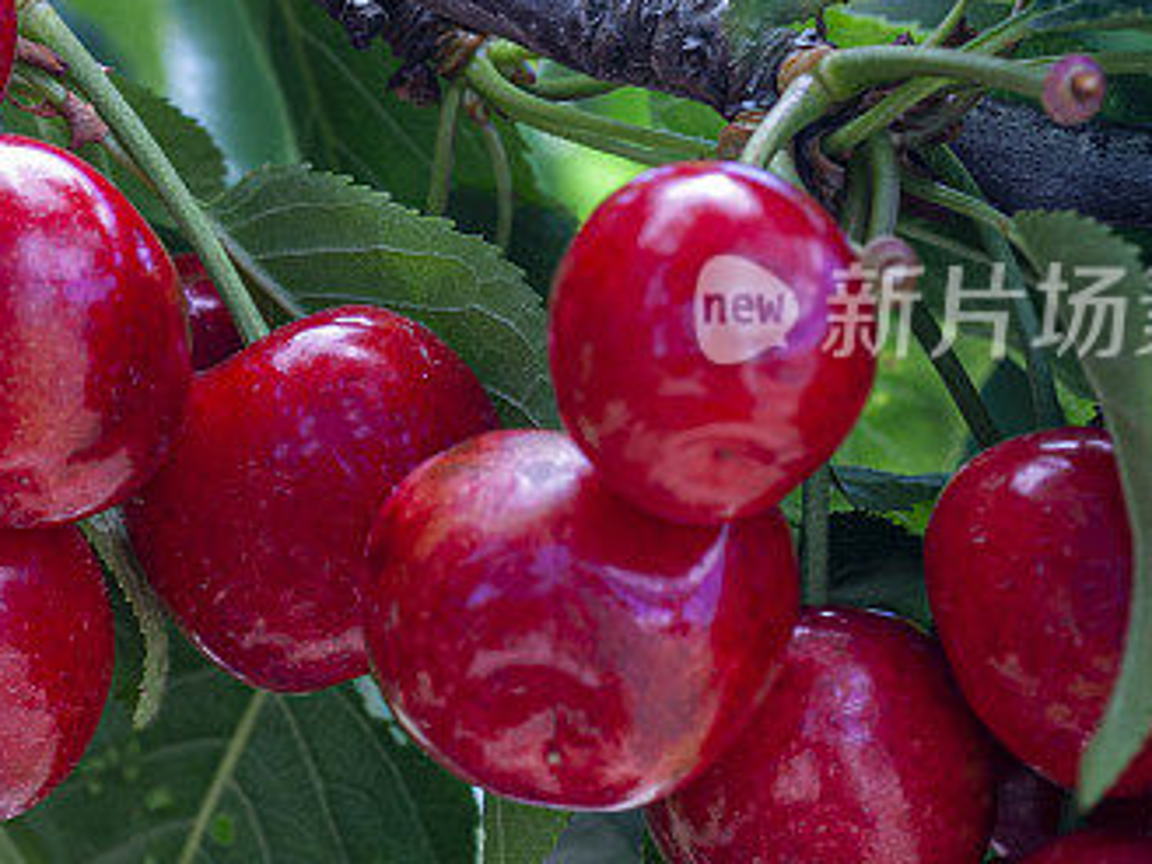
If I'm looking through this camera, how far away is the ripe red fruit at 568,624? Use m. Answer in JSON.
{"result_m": 0.206}
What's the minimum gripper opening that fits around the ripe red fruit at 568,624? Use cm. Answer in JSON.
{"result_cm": 2.3}
